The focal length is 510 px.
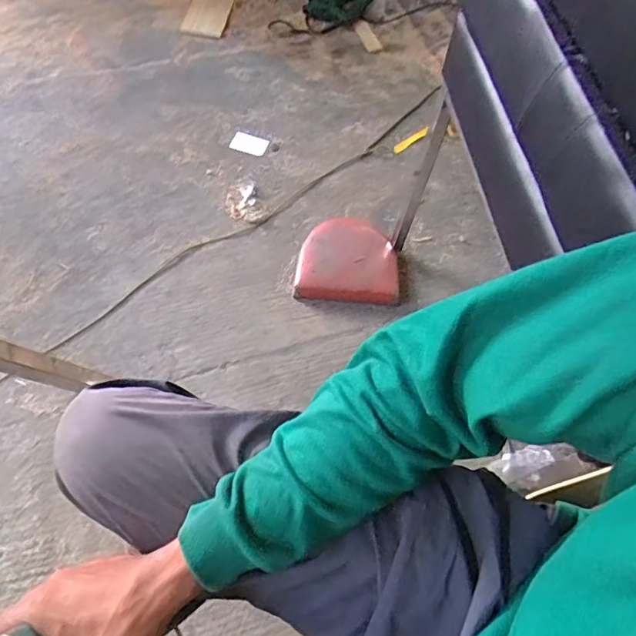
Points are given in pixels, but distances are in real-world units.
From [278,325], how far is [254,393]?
0.170 meters

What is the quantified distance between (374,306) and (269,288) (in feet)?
0.840

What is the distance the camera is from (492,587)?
1.228 ft

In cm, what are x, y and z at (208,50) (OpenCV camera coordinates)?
(-37.8, -92.1, 176.2)

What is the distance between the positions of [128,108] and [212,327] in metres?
0.806

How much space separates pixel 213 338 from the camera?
1152 millimetres

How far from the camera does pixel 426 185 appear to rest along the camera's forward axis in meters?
1.399

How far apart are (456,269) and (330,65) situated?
0.870 m

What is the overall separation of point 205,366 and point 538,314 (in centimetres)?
89.7

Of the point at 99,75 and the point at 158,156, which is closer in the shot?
the point at 158,156

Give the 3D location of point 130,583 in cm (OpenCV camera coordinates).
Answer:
(-13.0, 18.3, 35.4)

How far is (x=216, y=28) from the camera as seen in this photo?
1.791m

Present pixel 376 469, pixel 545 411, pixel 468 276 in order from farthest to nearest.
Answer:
1. pixel 468 276
2. pixel 376 469
3. pixel 545 411

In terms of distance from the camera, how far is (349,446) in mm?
365

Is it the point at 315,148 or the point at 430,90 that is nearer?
the point at 315,148

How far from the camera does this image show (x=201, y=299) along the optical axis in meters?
1.204

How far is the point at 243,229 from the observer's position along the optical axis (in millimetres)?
1307

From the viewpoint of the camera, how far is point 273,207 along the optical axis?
134.8 centimetres

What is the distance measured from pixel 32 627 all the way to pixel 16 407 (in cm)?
83.5

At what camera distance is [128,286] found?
1221 mm

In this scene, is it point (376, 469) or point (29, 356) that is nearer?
point (376, 469)

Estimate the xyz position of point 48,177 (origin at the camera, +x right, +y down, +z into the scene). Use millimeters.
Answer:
(-727, -378, 1378)

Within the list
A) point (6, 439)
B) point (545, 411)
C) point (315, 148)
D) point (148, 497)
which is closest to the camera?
point (545, 411)
